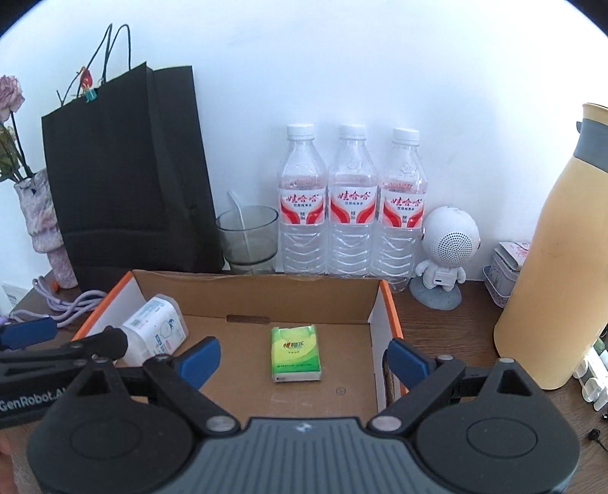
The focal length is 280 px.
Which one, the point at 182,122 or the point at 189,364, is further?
the point at 182,122

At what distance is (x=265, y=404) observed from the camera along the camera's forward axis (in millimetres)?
258

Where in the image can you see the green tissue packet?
(295, 353)

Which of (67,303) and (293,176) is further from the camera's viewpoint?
(67,303)

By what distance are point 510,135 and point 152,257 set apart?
52.5 cm

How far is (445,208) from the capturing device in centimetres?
34.1

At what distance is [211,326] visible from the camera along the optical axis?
348 millimetres

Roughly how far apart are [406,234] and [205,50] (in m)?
0.37

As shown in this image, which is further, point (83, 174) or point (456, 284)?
point (456, 284)

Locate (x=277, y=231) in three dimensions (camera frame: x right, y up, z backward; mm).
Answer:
(-37, 56, -375)

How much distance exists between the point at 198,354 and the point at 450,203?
0.38m

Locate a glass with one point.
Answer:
(249,239)

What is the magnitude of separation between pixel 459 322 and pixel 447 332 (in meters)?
0.03

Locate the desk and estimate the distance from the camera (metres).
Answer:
(448, 327), 0.338 metres

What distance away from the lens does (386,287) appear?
29.6 cm

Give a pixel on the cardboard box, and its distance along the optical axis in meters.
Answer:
(258, 293), 0.334 meters

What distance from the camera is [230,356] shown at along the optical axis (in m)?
0.31

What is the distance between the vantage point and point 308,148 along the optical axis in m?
0.32

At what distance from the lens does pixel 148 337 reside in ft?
0.85

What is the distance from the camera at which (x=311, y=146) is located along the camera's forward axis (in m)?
0.32

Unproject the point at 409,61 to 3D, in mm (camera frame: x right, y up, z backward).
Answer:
(131, 267, -263)
